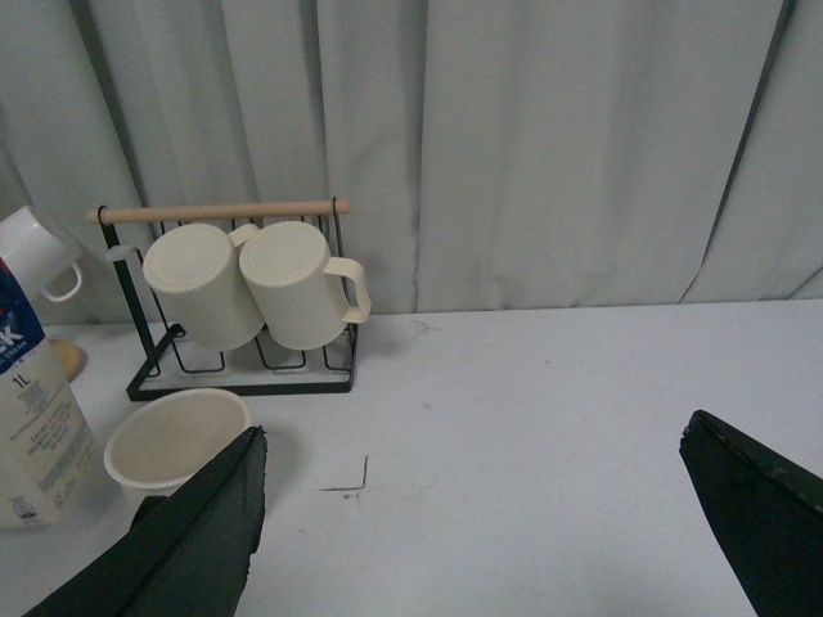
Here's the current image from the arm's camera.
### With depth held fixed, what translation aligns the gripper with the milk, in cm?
The move is 23.3 cm to the left and 15.6 cm down.

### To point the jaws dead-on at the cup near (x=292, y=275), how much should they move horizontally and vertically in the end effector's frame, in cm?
To line the gripper up with the cup near (x=292, y=275) in its own frame, it should move 10.6 cm to the left and 11.2 cm down.

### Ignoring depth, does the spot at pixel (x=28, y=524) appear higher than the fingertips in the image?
No.

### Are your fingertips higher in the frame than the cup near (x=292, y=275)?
No.

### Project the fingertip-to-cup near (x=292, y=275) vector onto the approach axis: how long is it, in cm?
It's 30.1 cm.

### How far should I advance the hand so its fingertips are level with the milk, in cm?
About 15.4 cm.

